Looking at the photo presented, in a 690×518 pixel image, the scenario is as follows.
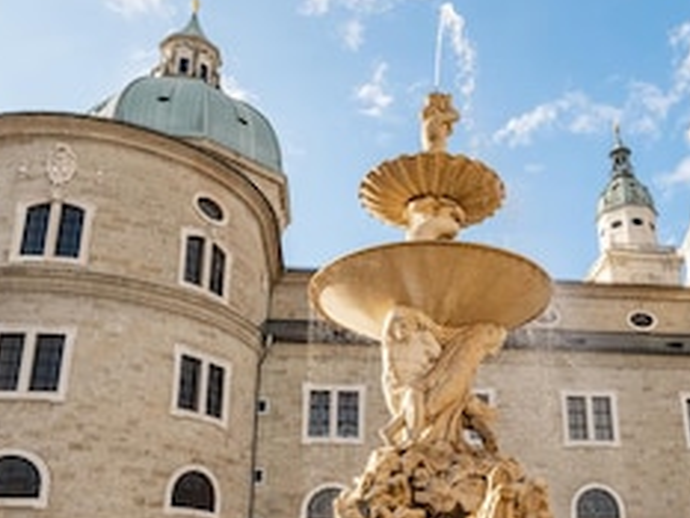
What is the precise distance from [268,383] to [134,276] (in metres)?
5.86

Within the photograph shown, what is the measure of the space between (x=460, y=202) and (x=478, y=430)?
2.70 meters

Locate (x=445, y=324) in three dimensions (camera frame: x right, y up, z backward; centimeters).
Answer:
(112, -72, -788)

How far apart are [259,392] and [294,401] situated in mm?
1252

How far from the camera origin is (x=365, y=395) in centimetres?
2540

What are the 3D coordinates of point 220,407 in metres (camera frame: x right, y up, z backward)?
(-3.69, -4.69, -23.28)

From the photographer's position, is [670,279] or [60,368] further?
[670,279]

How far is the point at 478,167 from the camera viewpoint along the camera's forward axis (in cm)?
832

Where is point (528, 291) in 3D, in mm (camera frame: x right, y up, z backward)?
(1933, -354, -7523)

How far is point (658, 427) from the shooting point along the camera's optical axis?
25.6 metres

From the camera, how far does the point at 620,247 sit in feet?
157

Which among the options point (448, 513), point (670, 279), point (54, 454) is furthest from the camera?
point (670, 279)

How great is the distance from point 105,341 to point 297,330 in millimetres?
7248

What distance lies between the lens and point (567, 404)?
85.4ft

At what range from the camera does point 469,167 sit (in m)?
8.34

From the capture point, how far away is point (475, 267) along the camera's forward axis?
23.8 feet

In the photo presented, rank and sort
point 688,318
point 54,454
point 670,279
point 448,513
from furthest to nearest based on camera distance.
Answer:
point 670,279 → point 688,318 → point 54,454 → point 448,513

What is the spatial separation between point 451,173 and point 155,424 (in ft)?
50.8

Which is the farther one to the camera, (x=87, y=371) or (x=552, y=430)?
(x=552, y=430)

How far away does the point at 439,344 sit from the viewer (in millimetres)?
7611

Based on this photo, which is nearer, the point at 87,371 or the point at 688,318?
the point at 87,371

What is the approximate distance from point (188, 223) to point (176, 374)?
4.86 metres

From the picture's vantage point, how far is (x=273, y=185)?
1342 inches
